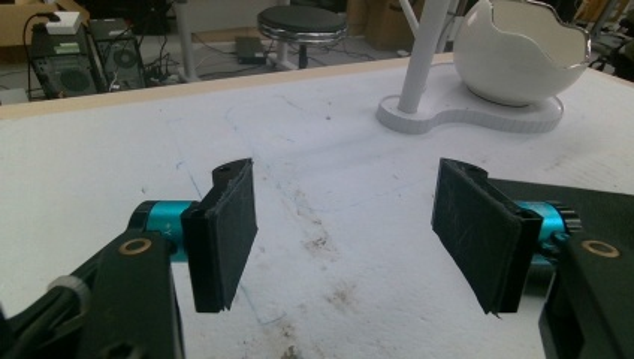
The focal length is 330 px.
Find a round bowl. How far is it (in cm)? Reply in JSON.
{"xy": [521, 53], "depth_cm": 30.9}
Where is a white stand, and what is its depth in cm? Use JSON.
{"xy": [452, 105], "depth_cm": 35.2}
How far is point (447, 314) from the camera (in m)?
0.173
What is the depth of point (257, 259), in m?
0.189
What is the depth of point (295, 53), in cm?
206.0
